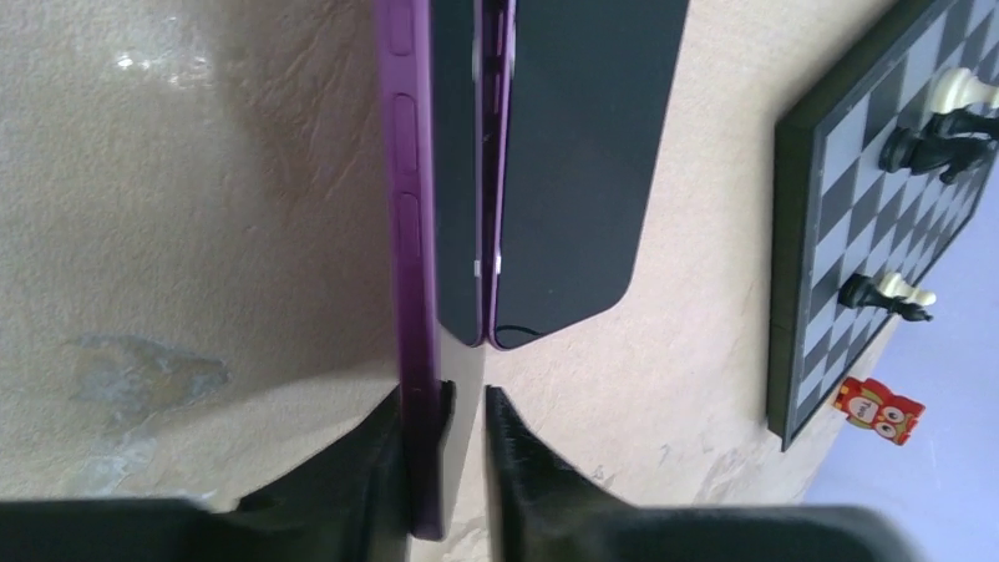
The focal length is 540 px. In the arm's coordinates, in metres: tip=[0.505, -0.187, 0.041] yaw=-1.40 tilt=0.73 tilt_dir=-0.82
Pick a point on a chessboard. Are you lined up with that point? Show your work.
Chessboard: pixel (868, 221)
Going straight down, the gripper lands at: (406, 354)
Offset right in the picture ≈ 0.307 m
Offset up in the picture ≈ -0.008 m (measured parallel to the ground, though from here the point appears above the landing spot)
Picture right, in the arm's axes = (cos(yaw), sin(yaw)) = (cos(-1.40), sin(-1.40)) = (0.170, -0.985)
Picture up, in the arm's axes = (-sin(yaw), cos(yaw)) = (0.985, 0.170)
Move = offset right * picture right + offset up * picture up = 0.307 * (0.170, -0.985) + (-0.008) * (0.985, 0.170) = (0.044, -0.304) m
Goal = tip + move = (0.505, -0.187) + (0.044, -0.304) = (0.549, -0.491) m
Length of the move = sqrt(0.044^2 + (-0.304)^2) = 0.307 m
Lined up (within 0.02 m)? 0.307 >= 0.02, so no
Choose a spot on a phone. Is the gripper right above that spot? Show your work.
Phone: pixel (593, 50)
Going straight down, the gripper lands at: (406, 354)
Offset right in the picture ≈ 0.057 m
Offset up in the picture ≈ 0.085 m
Picture right, in the arm's axes = (cos(yaw), sin(yaw)) = (cos(-1.40), sin(-1.40)) = (0.170, -0.985)
Picture up, in the arm's axes = (-sin(yaw), cos(yaw)) = (0.985, 0.170)
Move = offset right * picture right + offset up * picture up = 0.057 * (0.170, -0.985) + 0.085 * (0.985, 0.170) = (0.093, -0.042) m
Goal = tip + move = (0.505, -0.187) + (0.093, -0.042) = (0.598, -0.229) m
Length of the move = sqrt(0.093^2 + (-0.042)^2) = 0.102 m
Lined up (within 0.02 m)? 0.102 >= 0.02, so no
